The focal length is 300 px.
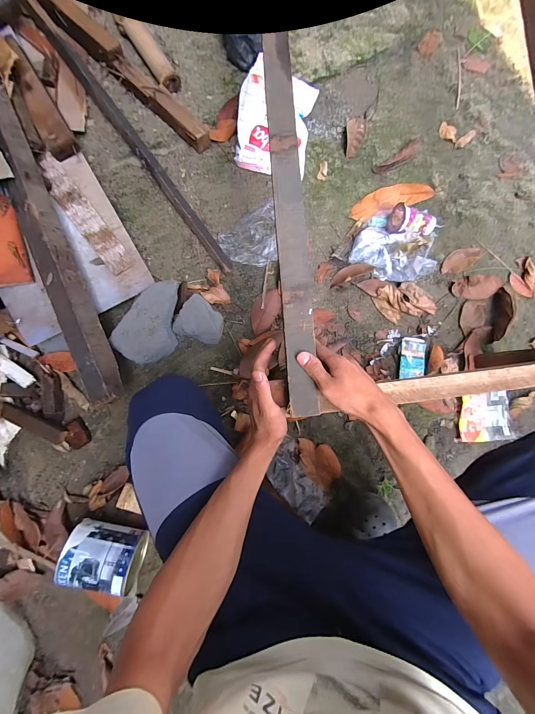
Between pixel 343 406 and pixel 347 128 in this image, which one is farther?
pixel 347 128

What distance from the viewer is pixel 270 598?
37.9cm

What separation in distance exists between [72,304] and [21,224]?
0.209 m

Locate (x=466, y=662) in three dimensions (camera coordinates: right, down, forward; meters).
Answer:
(0.247, 0.379, 0.378)

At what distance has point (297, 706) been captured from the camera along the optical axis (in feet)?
0.945

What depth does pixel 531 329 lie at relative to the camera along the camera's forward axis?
2.456 ft

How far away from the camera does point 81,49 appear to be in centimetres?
74.8

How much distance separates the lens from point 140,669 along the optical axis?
0.274 metres

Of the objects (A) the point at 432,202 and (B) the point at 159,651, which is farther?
(A) the point at 432,202

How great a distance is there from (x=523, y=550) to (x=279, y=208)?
543 mm

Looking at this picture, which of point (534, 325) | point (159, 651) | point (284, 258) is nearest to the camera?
point (159, 651)

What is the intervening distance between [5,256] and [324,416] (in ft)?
2.422

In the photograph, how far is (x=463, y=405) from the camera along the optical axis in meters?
0.714

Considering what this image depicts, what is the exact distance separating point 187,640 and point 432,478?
30.2cm

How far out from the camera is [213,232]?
2.439ft

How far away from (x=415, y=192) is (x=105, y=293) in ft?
2.550

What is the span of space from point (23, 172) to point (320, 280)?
25.32 inches

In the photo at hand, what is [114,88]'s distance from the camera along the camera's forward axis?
2.518 ft

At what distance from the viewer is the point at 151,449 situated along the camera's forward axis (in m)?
0.444

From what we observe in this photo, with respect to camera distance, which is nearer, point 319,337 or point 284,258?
point 284,258

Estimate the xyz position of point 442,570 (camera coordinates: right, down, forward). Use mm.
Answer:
(186, 227, 324)

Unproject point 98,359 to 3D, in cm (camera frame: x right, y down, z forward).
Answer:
(-31.4, 0.4, 56.6)

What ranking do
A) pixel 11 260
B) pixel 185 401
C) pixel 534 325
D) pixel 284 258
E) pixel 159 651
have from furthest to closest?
pixel 534 325, pixel 11 260, pixel 185 401, pixel 284 258, pixel 159 651
